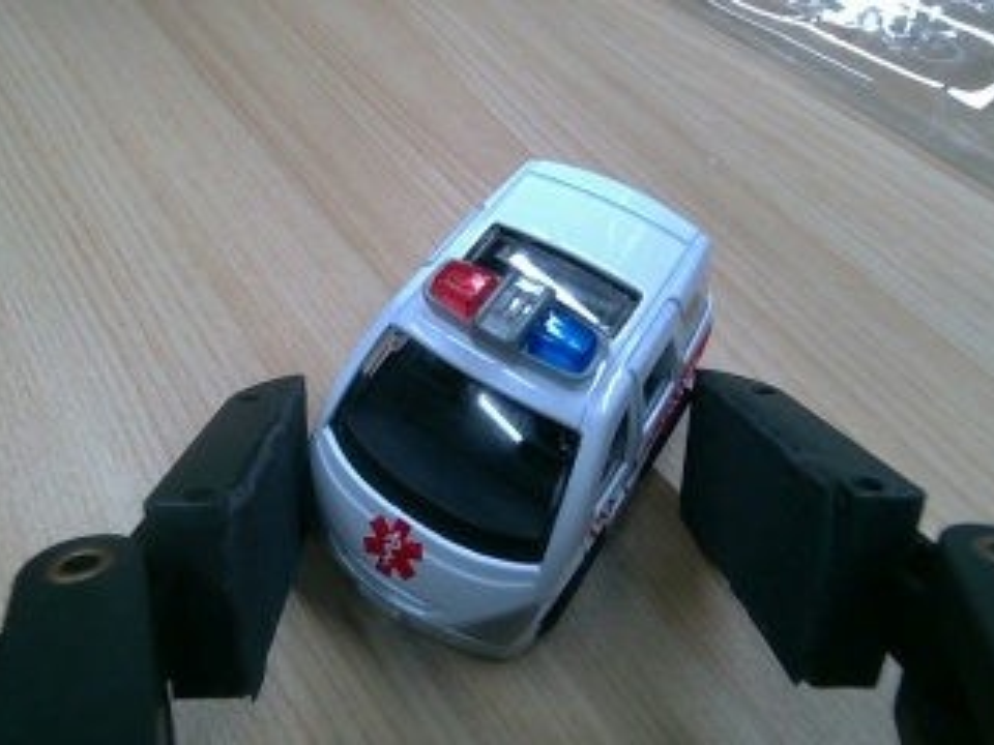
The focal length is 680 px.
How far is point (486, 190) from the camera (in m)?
0.144
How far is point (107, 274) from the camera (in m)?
0.135
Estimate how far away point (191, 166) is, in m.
0.151
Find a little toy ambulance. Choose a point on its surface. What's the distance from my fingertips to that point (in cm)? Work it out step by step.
Where the fingertips would meet: at (496, 411), depth ≈ 11.2 cm
Little toy ambulance: at (526, 405), depth ≈ 7.3 cm
Ahead = object depth − fingertip depth = 7.3 − 11.2 = -3.9 cm
Right of the fingertips ≈ 0.0 cm
Down from the fingertips ≈ -0.3 cm
Straight-line distance = √(ahead² + right² + down²) = √((-3.9)² + 0.0² + (-0.3)²) = 3.9 cm
